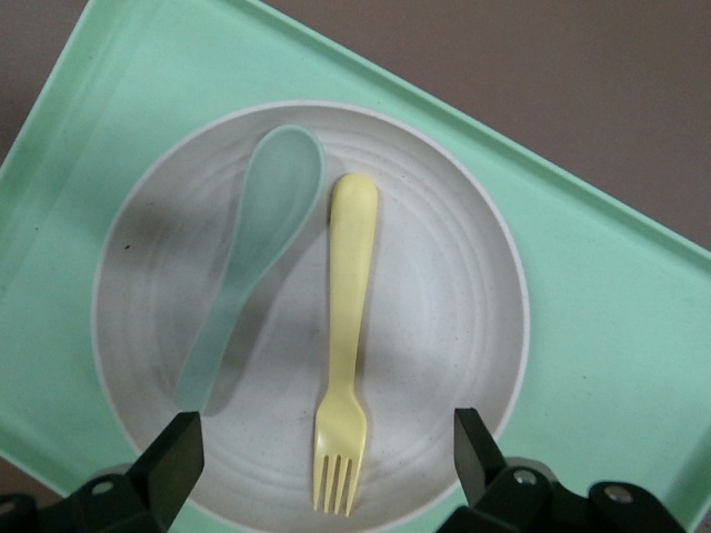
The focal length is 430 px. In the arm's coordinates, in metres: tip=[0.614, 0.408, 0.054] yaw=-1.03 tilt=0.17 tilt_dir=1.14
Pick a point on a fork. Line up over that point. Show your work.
Fork: at (341, 424)
Spot straight below the gripper: (343, 393)
Offset right in the picture ≈ -0.001 m
Offset up in the picture ≈ -0.016 m
Picture right, in the arm's axes = (cos(yaw), sin(yaw)) = (cos(-1.03), sin(-1.03)) = (0.515, -0.857)
Picture up, in the arm's axes = (-sin(yaw), cos(yaw)) = (0.857, 0.515)
Move = offset right × picture right + offset up × picture up = -0.001 × (0.515, -0.857) + (-0.016) × (0.857, 0.515) = (-0.014, -0.007) m
Target = tip + move = (0.614, 0.408) + (-0.014, -0.007) = (0.600, 0.401) m
Length of the move = √((-0.014)² + (-0.007)²) = 0.016 m
Lined up before moving (within 0.02 m)? 0.016 < 0.02, so yes
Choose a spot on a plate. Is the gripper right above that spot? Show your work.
Plate: at (446, 321)
Spot straight below the gripper: (343, 393)
Offset right in the picture ≈ 0.049 m
Offset up in the picture ≈ 0.033 m
Picture right, in the arm's axes = (cos(yaw), sin(yaw)) = (cos(-1.03), sin(-1.03)) = (0.515, -0.857)
Picture up, in the arm's axes = (-sin(yaw), cos(yaw)) = (0.857, 0.515)
Move = offset right × picture right + offset up × picture up = 0.049 × (0.515, -0.857) + 0.033 × (0.857, 0.515) = (0.054, -0.025) m
Target = tip + move = (0.614, 0.408) + (0.054, -0.025) = (0.668, 0.383) m
Length of the move = √(0.054² + (-0.025)²) = 0.060 m
Lined up (within 0.02 m)? 0.060 ≥ 0.02, so no
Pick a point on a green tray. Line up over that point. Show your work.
Green tray: at (613, 405)
Spot straight below the gripper: (343, 393)
Offset right in the picture ≈ 0.129 m
Offset up in the picture ≈ -0.008 m
Picture right, in the arm's axes = (cos(yaw), sin(yaw)) = (cos(-1.03), sin(-1.03)) = (0.515, -0.857)
Picture up, in the arm's axes = (-sin(yaw), cos(yaw)) = (0.857, 0.515)
Move = offset right × picture right + offset up × picture up = 0.129 × (0.515, -0.857) + (-0.008) × (0.857, 0.515) = (0.060, -0.115) m
Target = tip + move = (0.614, 0.408) + (0.060, -0.115) = (0.674, 0.293) m
Length of the move = √(0.060² + (-0.115)²) = 0.130 m
Lined up before moving (within 0.02 m)? 0.130 ≥ 0.02, so no
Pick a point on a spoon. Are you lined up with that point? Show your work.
Spoon: at (284, 169)
Spot straight below the gripper: (343, 393)
Offset right in the picture ≈ -0.025 m
Offset up in the picture ≈ 0.106 m
Picture right, in the arm's axes = (cos(yaw), sin(yaw)) = (cos(-1.03), sin(-1.03)) = (0.515, -0.857)
Picture up, in the arm's axes = (-sin(yaw), cos(yaw)) = (0.857, 0.515)
Move = offset right × picture right + offset up × picture up = -0.025 × (0.515, -0.857) + 0.106 × (0.857, 0.515) = (0.078, 0.076) m
Target = tip + move = (0.614, 0.408) + (0.078, 0.076) = (0.692, 0.484) m
Length of the move = √(0.078² + 0.076²) = 0.109 m
Lined up (within 0.02 m)? 0.109 ≥ 0.02, so no
